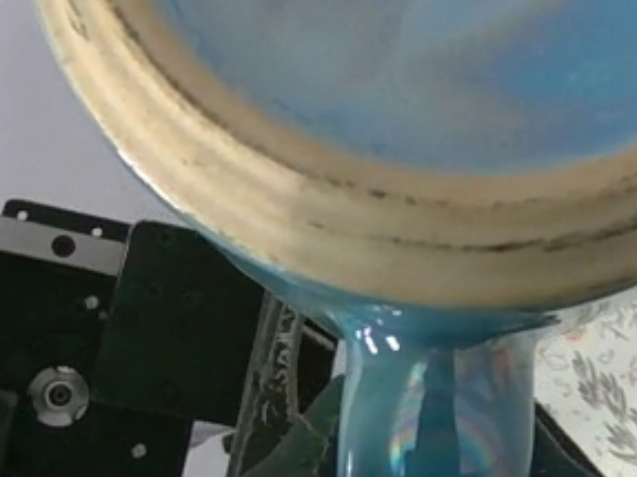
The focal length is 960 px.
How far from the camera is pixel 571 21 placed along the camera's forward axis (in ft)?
0.275

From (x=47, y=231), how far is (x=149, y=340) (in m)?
0.041

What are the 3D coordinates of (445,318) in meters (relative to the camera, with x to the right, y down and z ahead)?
(0.012, 0.007, 0.087)

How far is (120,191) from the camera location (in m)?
0.815

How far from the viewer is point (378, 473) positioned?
9.6 centimetres

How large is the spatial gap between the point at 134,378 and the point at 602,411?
319 millimetres

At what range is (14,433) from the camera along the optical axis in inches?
10.18

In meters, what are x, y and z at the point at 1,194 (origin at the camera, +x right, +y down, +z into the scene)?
(-0.242, -0.033, 0.775)

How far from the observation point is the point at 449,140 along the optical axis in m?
0.082

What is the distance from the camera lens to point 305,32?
0.087 metres

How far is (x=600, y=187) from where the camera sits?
0.258ft

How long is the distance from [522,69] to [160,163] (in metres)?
0.033

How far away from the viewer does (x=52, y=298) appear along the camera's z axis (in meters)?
0.267

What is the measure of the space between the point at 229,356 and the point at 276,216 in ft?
0.598

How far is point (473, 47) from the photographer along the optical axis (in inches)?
3.33

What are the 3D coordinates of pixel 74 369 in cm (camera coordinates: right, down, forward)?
(-6.5, 3.5, 26.5)
